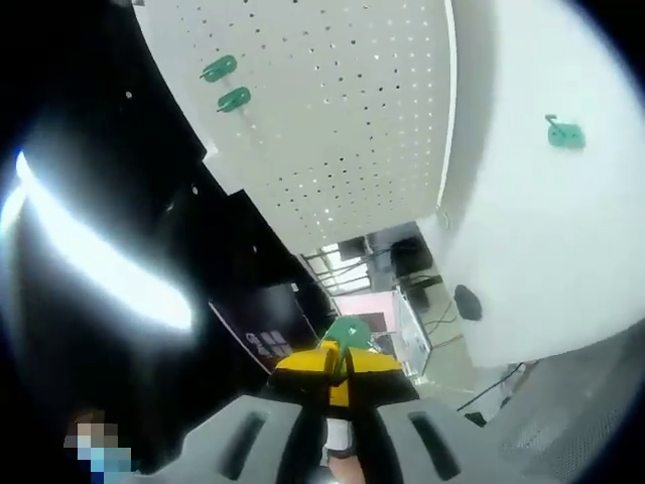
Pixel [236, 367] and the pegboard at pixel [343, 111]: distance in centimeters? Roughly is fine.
about 313 centimetres
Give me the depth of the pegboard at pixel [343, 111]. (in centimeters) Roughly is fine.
about 25 centimetres
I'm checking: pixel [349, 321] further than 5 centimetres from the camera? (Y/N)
Y
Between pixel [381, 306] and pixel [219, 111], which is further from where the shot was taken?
pixel [381, 306]
